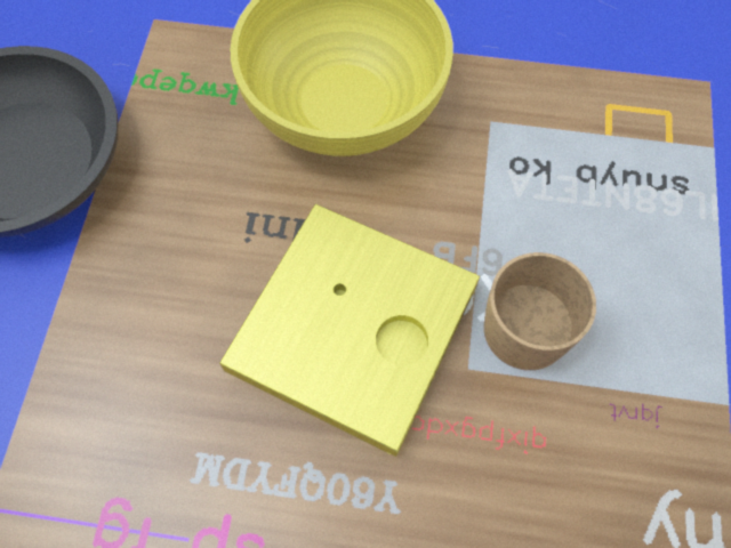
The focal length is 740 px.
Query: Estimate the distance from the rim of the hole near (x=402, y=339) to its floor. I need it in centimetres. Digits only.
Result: 0.7
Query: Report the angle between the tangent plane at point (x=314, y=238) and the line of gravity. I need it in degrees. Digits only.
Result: 90
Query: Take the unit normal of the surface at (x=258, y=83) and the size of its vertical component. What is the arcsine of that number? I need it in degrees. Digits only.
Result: 36
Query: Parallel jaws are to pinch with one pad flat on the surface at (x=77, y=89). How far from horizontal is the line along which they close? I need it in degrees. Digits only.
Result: 37
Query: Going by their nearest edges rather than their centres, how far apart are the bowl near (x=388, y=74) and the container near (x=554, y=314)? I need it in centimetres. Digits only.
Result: 7.5
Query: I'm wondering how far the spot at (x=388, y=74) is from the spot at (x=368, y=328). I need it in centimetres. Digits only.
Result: 13.8
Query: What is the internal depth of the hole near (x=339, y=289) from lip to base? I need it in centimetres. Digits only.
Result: 0.8
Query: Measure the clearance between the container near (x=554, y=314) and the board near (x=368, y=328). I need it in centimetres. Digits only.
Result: 0.8
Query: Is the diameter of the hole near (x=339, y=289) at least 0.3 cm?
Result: Yes
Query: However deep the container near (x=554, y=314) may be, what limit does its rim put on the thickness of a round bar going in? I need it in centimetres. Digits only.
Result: 3.9
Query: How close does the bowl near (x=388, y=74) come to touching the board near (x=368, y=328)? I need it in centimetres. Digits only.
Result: 2.3
